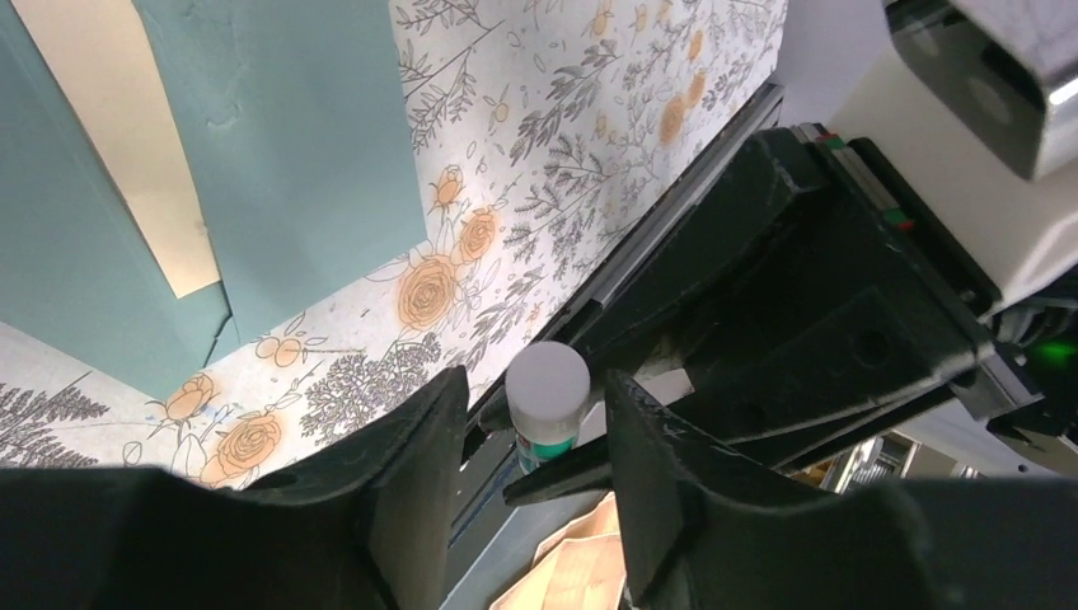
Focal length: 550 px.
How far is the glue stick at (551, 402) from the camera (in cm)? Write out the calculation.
True size ~ 1.8 cm
Edges: (510, 411), (587, 396)
Apparent size = sqrt((587 - 510)**2 + (411 - 396)**2) = 78 px
Distance = focal length * true size / apparent size = 550 * 1.8 / 78 = 12.7 cm
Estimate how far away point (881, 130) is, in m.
0.13
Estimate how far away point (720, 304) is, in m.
0.16
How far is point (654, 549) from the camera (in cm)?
8.2
